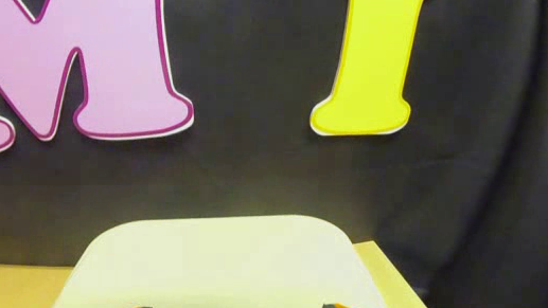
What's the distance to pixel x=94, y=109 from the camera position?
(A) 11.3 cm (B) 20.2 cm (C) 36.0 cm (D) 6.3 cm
C
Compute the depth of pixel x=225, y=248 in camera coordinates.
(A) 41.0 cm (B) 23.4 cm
B
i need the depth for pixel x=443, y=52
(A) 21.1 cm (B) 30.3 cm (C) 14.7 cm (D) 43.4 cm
D
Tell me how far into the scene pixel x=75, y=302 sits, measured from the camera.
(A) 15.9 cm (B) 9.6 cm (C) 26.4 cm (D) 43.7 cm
A
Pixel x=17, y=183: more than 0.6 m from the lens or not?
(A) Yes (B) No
B
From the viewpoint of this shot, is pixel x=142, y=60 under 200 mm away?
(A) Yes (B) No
B
